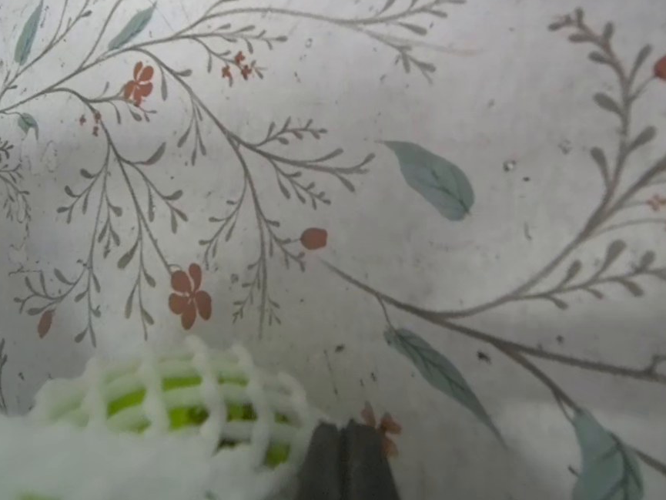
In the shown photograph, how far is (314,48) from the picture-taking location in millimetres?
139

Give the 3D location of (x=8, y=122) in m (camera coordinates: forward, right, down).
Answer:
(0.231, -0.147, -0.055)

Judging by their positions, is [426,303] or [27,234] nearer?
[426,303]

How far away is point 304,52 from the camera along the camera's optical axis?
141 millimetres

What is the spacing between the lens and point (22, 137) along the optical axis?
22.3cm

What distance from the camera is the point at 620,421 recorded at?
0.100 meters

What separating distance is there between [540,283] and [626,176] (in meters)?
0.026

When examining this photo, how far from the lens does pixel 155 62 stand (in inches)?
6.95

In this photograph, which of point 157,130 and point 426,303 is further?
point 157,130

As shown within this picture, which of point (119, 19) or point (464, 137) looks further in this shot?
point (119, 19)

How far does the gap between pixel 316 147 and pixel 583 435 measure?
8.6cm

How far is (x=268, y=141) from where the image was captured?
0.482ft

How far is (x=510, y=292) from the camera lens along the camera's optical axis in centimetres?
11.0

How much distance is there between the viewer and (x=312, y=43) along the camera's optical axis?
139 mm

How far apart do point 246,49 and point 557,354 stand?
11.5 cm

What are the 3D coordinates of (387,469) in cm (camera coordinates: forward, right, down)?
(8.9, 0.9, 3.2)

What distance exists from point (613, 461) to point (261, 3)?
0.139m
